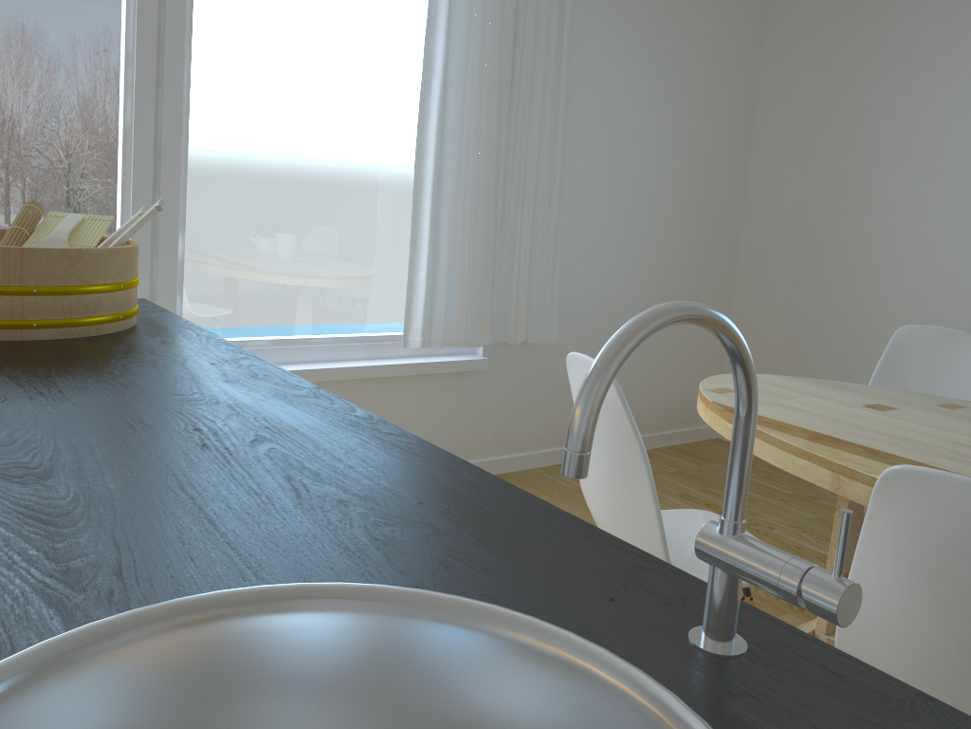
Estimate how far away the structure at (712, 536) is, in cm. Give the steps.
Edge pixels: (605, 343), (747, 649)
Physical span ≈ 17.9 cm
Span in the image = √((747 - 605)² + (649 - 343)²) = 337 px
Focal length ≈ 840 px
Distance = focal length · physical span / span in the image = 840 · 17.9 / 337 = 44.6 cm
